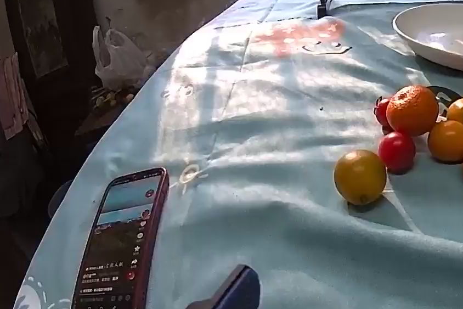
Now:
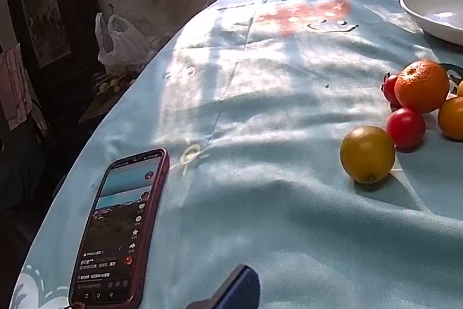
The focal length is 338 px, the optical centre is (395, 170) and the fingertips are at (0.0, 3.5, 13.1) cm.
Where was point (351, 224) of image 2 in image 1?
[346, 243]
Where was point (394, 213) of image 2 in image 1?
[385, 233]
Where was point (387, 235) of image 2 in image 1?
[380, 254]
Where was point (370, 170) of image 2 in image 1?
[363, 191]
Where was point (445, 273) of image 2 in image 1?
[434, 289]
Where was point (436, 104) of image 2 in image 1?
[427, 127]
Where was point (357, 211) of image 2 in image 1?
[351, 231]
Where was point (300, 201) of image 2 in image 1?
[296, 221]
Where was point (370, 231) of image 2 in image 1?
[363, 250]
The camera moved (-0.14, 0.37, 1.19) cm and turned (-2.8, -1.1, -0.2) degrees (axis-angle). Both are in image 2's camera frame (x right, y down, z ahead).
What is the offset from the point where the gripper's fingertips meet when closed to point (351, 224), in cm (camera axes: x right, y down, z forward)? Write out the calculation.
Match in image 1: (346, 243)
Lens distortion: small
With the camera's turn undone = (346, 243) rotated by (2.8, 1.1, 0.2) degrees = (353, 226)
Parallax in x = 353 - 351 = 2 px, too small to triangulate
Depth by eye ~ 20.2 cm
Right of the camera = (x - centre x) * depth / focal length = (351 - 395) * 20.2 / 338 = -2.6 cm
Down from the camera = (y - centre y) * depth / focal length = (224 - 170) * 20.2 / 338 = 3.2 cm
From the fingertips = (right, down, depth) - fingertips = (-2.6, 3.2, 20.2) - (0.0, 3.5, 13.1) = (-2.6, -0.3, 7.1) cm
Between the fingers? no
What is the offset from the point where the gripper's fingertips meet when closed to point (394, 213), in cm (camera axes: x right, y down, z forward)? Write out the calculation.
Match in image 1: (385, 233)
Lens distortion: small
With the camera's turn undone = (385, 233) rotated by (2.8, 1.1, 0.2) degrees = (391, 216)
Parallax in x = 391 - 394 = -3 px, too small to triangulate
Depth by eye ~ 19.9 cm
Right of the camera = (x - centre x) * depth / focal length = (394 - 395) * 19.9 / 338 = -0.1 cm
Down from the camera = (y - centre y) * depth / focal length = (213 - 170) * 19.9 / 338 = 2.5 cm
From the fingertips = (right, down, depth) - fingertips = (-0.1, 2.5, 19.9) - (0.0, 3.5, 13.1) = (-0.1, -1.0, 6.8) cm
Between the fingers? no
